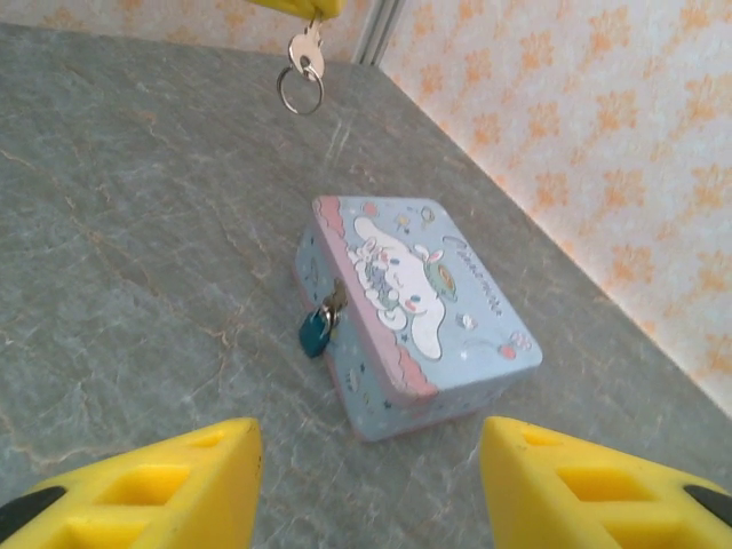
Please tell me the depth of the spot at (x=44, y=284) as seen from the camera. (in millimeters)
296

Out of the spot at (x=188, y=504) and the spot at (x=395, y=182), which one is the farther away?
spot at (x=395, y=182)

Which one is closer to the lens, the spot at (x=112, y=361) or the spot at (x=95, y=214), in this image?
spot at (x=112, y=361)

How far does the camera sit from the spot at (x=373, y=260)? (in millimeters)
321

If you stretched a string from the spot at (x=112, y=361) straight to the spot at (x=558, y=349), how long would it be? (in millimeters)
393

Estimate the camera's range to the spot at (x=558, y=349). (in millimeters)
451

